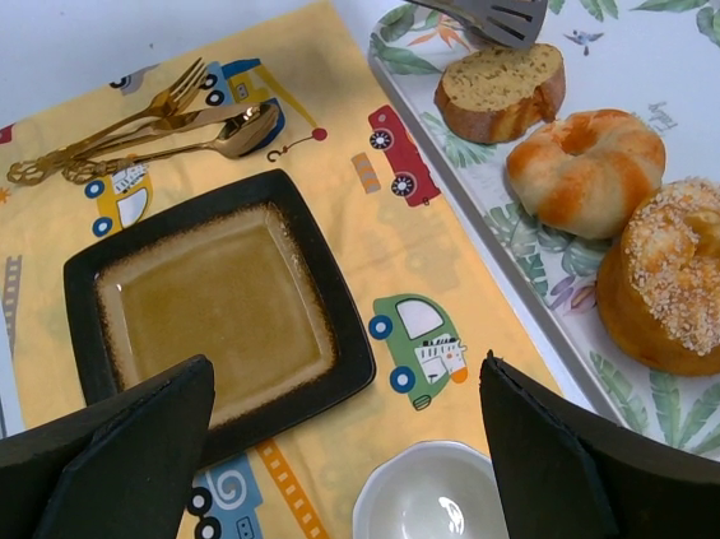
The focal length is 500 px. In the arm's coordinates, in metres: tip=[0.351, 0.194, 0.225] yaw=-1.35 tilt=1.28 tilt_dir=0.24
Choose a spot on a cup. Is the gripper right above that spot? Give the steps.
Cup: at (437, 529)
Where the gripper would land: (376, 452)
Offset right in the picture ≈ 0.039 m
Offset up in the picture ≈ -0.048 m
Picture right, in the arm's axes = (cos(yaw), sin(yaw)) = (cos(-1.35), sin(-1.35)) = (0.219, -0.976)
Picture up, in the arm's axes = (-sin(yaw), cos(yaw)) = (0.976, 0.219)
Move = offset right · picture right + offset up · picture up = 0.039 · (0.219, -0.976) + (-0.048) · (0.976, 0.219) = (-0.038, -0.049) m
Target = tip + move = (0.351, 0.194) + (-0.038, -0.049) = (0.313, 0.145) m
Length of the move = √((-0.038)² + (-0.049)²) = 0.062 m
Lined up (within 0.02 m)? 0.062 ≥ 0.02, so no
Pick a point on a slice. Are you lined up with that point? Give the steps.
Slice: at (501, 89)
Where the gripper would land: (376, 452)
Offset right in the picture ≈ 0.103 m
Offset up in the picture ≈ 0.280 m
Picture right, in the arm's axes = (cos(yaw), sin(yaw)) = (cos(-1.35), sin(-1.35)) = (0.219, -0.976)
Picture up, in the arm's axes = (-sin(yaw), cos(yaw)) = (0.976, 0.219)
Move = offset right · picture right + offset up · picture up = 0.103 · (0.219, -0.976) + 0.280 · (0.976, 0.219) = (0.296, -0.039) m
Target = tip + move = (0.351, 0.194) + (0.296, -0.039) = (0.647, 0.155) m
Length of the move = √(0.296² + (-0.039)²) = 0.299 m
Lined up (within 0.02 m)? 0.299 ≥ 0.02, so no
